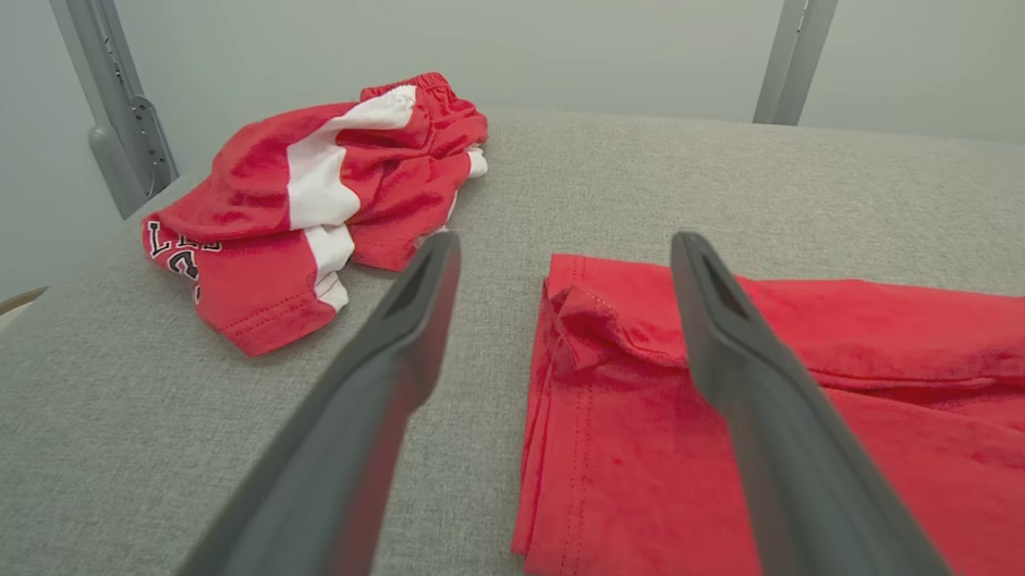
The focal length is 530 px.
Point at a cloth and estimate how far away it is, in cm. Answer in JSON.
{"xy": [326, 192], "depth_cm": 27.8}
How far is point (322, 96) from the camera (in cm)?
82.5
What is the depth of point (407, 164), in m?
0.336
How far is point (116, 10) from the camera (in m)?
0.761
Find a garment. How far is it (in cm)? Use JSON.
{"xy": [984, 385], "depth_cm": 23.0}
